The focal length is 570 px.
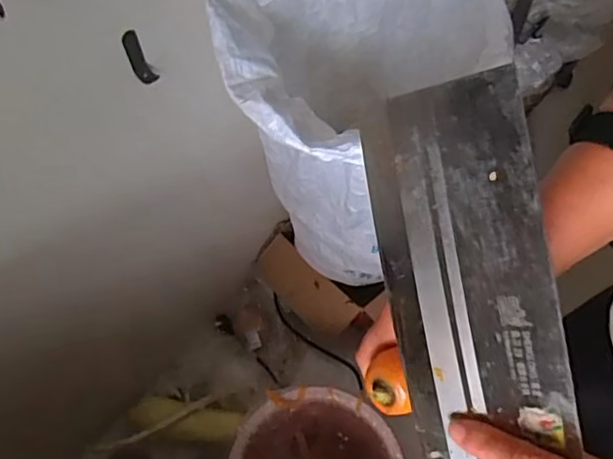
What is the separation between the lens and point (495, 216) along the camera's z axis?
0.27 m

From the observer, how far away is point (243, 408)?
44.99 inches

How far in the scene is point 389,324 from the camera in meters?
0.36

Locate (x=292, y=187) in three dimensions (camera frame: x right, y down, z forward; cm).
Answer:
(-2.4, -6.8, 93.4)

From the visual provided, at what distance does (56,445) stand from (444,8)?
1023 millimetres

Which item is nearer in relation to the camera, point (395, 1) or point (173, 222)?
point (395, 1)

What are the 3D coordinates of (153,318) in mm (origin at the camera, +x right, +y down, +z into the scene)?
(-315, 184, 1181)

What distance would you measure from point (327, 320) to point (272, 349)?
0.14 m

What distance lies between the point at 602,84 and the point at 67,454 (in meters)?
1.55

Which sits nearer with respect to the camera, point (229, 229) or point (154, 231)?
point (154, 231)

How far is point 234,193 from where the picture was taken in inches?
44.27

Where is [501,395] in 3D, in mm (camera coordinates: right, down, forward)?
(97, 83, 291)

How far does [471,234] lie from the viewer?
28.4cm

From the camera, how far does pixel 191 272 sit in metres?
1.19

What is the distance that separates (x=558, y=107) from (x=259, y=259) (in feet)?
3.02

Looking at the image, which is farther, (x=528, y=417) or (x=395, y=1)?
(x=395, y=1)

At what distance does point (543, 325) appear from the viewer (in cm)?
27.0

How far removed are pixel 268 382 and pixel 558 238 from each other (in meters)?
0.91

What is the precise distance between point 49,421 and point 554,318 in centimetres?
107.8

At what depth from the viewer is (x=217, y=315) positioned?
1.28 meters

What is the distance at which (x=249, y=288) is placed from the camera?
50.24 inches

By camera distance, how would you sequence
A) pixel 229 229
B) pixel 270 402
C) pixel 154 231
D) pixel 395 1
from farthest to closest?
pixel 229 229, pixel 154 231, pixel 270 402, pixel 395 1

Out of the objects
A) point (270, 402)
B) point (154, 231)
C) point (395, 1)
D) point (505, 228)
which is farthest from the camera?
point (154, 231)
